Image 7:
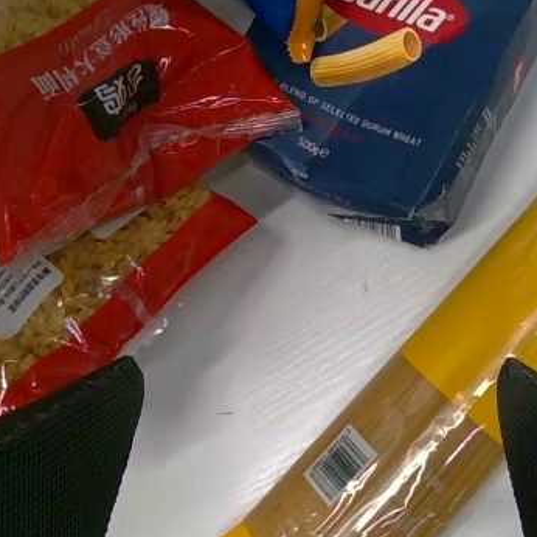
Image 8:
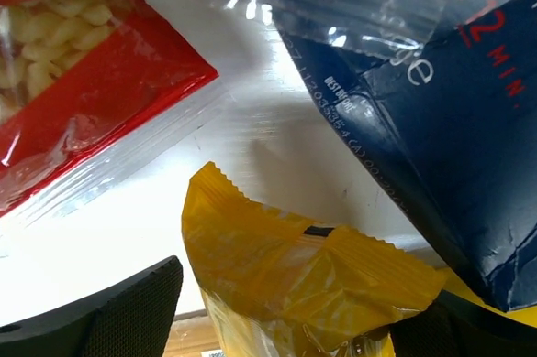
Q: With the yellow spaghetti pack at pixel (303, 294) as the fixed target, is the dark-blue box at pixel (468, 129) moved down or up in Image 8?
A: down
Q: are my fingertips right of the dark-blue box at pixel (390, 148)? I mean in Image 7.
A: No.
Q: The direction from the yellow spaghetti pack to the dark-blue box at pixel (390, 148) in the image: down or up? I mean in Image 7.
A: up
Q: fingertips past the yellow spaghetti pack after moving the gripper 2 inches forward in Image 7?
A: Yes.
